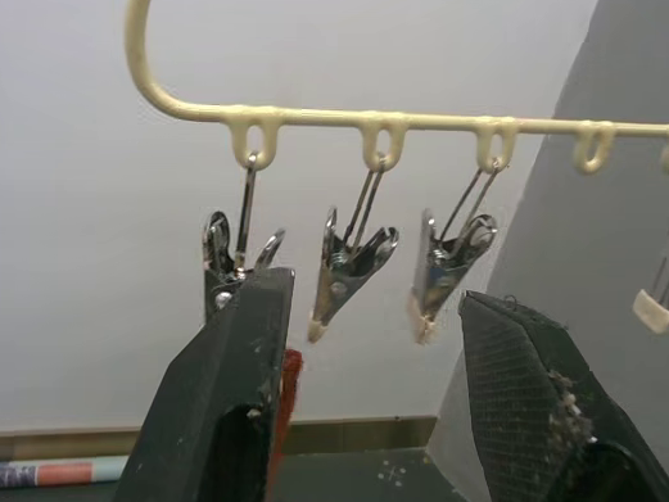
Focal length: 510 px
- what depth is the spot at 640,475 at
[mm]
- 59 millimeters
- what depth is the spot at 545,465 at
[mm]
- 66 millimeters
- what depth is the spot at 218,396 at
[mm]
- 63 millimeters
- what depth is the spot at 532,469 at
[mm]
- 69 millimeters
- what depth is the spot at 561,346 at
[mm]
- 77 millimeters
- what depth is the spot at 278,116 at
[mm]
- 180 millimeters
